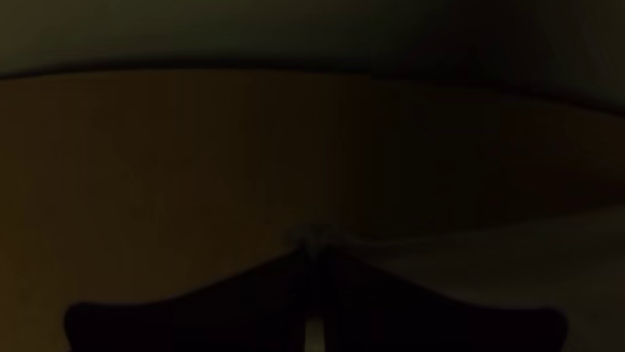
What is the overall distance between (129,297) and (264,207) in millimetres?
84

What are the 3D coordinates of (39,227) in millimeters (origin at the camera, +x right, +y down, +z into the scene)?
(-159, 32, 159)

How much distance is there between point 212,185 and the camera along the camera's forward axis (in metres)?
0.177

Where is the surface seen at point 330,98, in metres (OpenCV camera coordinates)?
(0.011, -0.044, 0.200)

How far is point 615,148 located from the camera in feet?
0.678

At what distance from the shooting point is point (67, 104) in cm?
18.8

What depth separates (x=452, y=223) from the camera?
17.7 cm

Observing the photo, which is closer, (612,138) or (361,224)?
(361,224)

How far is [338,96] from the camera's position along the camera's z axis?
201 mm

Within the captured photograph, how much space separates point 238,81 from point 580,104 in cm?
26.9

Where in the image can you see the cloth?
(583, 272)

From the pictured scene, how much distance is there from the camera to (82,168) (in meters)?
0.174

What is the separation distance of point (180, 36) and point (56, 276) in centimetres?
15.7

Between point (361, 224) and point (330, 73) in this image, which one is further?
point (330, 73)

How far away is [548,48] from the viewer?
0.614 ft

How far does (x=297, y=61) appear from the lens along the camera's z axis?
21.6cm

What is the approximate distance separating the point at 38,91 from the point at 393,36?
24.3 cm
